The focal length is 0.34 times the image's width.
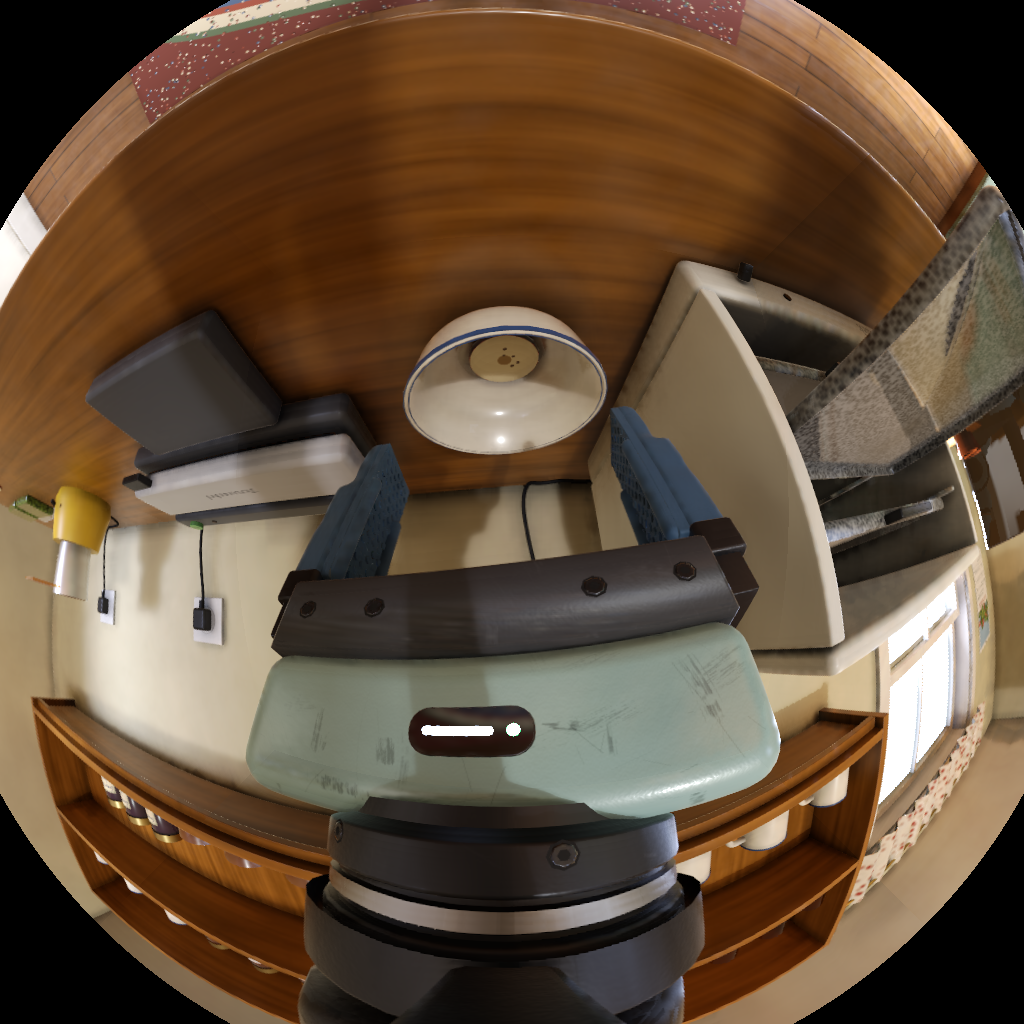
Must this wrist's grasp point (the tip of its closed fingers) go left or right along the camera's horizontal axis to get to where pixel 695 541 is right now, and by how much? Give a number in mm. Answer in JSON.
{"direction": "right", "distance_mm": 42}

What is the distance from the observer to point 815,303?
185 mm

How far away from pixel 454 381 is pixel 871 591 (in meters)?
0.421

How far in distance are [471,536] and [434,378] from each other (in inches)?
11.59

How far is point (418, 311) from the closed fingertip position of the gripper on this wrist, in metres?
0.151

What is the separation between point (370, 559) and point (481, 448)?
20.9cm

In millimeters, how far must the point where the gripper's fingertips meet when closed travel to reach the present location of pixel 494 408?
176

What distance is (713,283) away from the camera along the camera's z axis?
0.169m

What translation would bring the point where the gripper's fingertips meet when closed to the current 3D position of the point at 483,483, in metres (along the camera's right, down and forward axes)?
(-0.038, -0.016, 0.374)

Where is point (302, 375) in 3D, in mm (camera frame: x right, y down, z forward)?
(-184, -120, 256)

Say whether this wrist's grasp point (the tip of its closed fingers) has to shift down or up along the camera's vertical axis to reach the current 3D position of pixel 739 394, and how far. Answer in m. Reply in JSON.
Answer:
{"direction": "up", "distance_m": 0.037}

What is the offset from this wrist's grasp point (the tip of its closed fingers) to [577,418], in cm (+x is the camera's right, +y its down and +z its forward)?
(5.9, -5.2, 13.3)

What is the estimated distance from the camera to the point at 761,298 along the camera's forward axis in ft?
0.564

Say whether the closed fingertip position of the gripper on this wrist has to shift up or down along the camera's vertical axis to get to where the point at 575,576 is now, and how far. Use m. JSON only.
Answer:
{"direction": "down", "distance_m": 0.039}

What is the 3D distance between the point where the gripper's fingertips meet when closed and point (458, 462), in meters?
0.311

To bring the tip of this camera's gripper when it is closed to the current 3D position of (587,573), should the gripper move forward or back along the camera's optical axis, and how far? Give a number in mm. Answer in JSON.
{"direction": "back", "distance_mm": 87}

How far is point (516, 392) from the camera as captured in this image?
1.002 feet

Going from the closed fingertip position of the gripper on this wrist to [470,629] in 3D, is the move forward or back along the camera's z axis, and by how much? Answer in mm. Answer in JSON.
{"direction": "back", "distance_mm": 92}

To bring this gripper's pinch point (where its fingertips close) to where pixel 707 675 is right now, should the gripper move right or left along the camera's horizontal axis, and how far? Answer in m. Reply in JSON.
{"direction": "right", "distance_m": 0.034}

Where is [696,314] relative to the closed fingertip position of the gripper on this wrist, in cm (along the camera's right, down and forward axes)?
(12.1, -9.9, 2.7)
